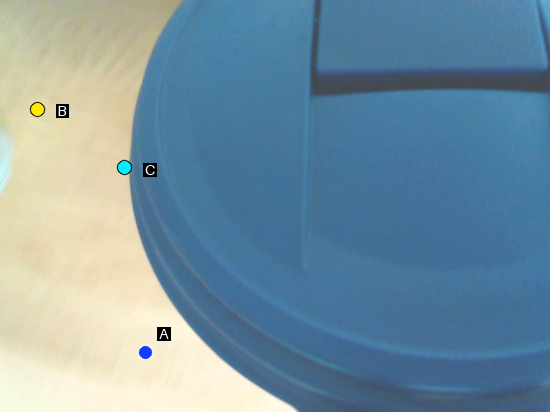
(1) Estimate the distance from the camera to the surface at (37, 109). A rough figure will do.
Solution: 16 inches
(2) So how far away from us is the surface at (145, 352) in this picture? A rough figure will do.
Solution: 15 inches
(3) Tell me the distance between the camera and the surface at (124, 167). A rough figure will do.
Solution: 16 inches
